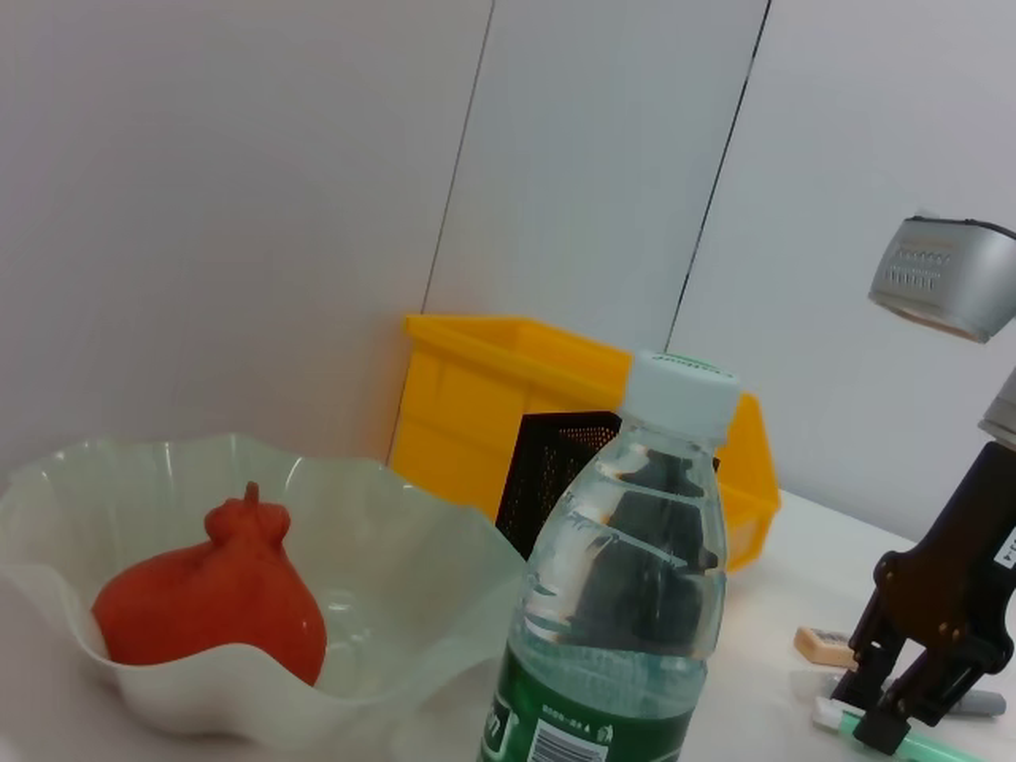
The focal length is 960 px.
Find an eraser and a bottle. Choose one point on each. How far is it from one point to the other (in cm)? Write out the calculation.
Eraser: pixel (823, 646), depth ≈ 53.7 cm
Bottle: pixel (615, 626), depth ≈ 26.6 cm
Difference in the image plane ≈ 16.6 cm
Depth difference = 53.7 − 26.6 = 27.1 cm
Total distance = √(difference in the image plane² + depth difference²) = √(16.6² + 27.1²) = 31.8 cm
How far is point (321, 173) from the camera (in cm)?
52.1
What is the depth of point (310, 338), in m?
0.55
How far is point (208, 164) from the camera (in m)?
0.46
